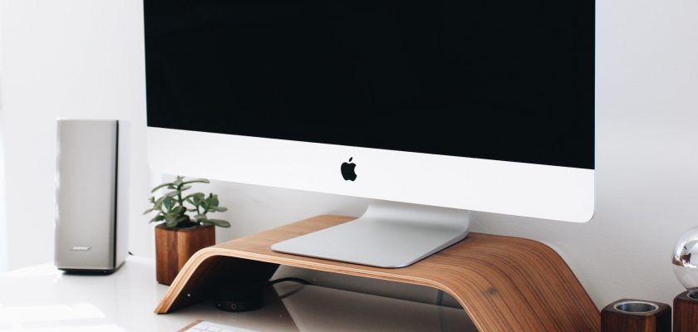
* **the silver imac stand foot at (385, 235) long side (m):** 0.24
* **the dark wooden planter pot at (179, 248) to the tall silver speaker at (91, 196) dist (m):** 0.15
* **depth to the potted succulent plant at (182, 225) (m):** 1.82
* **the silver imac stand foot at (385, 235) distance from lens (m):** 1.59
